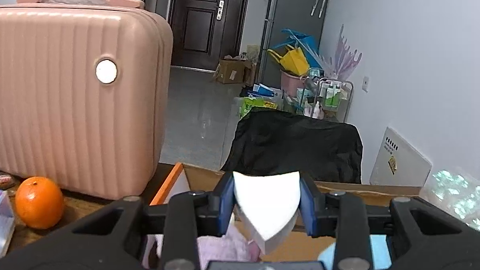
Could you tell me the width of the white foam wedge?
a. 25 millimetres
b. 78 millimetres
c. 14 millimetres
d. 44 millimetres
a
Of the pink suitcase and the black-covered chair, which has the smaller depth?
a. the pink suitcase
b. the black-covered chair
a
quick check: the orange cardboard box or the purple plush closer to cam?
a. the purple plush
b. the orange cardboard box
a
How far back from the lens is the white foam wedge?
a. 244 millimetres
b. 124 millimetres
b
